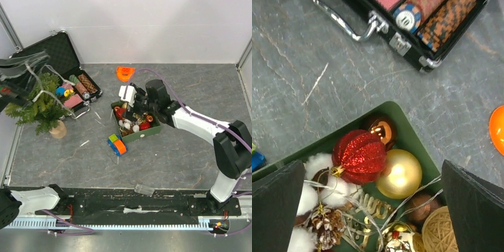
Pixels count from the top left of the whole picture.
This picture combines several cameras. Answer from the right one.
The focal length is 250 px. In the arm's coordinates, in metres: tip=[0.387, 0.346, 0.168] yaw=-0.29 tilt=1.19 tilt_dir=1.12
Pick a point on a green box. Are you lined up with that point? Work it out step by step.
Green box: at (395, 114)
Going straight down, the gripper lands at: (334, 181)
Gap right in the picture ≈ 0.068 m
Gap up in the picture ≈ 0.080 m
Picture right, in the arm's axes = (cos(yaw), sin(yaw)) = (cos(-0.29), sin(-0.29)) = (0.958, -0.286)
Picture up, in the arm's axes = (-sin(yaw), cos(yaw)) = (0.286, 0.958)
Move = gap right × picture right + gap up × picture up = 0.068 × (0.958, -0.286) + 0.080 × (0.286, 0.958) = (0.088, 0.057) m
Target = tip + move = (0.387, 0.346) + (0.088, 0.057) = (0.475, 0.403) m
Length of the move = √(0.088² + 0.057²) = 0.105 m
Lined up (within 0.02 m)? 0.105 ≥ 0.02, so no
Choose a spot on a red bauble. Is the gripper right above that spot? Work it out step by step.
Red bauble: at (359, 156)
Going straight down, the gripper lands at: (334, 181)
Gap right in the picture ≈ 0.017 m
Gap up in the picture ≈ 0.022 m
Picture right, in the arm's axes = (cos(yaw), sin(yaw)) = (cos(-0.29), sin(-0.29)) = (0.958, -0.286)
Picture up, in the arm's axes = (-sin(yaw), cos(yaw)) = (0.286, 0.958)
Move = gap right × picture right + gap up × picture up = 0.017 × (0.958, -0.286) + 0.022 × (0.286, 0.958) = (0.023, 0.016) m
Target = tip + move = (0.387, 0.346) + (0.023, 0.016) = (0.410, 0.362) m
Length of the move = √(0.023² + 0.016²) = 0.028 m
Lined up (within 0.02 m)? 0.028 ≥ 0.02, so no
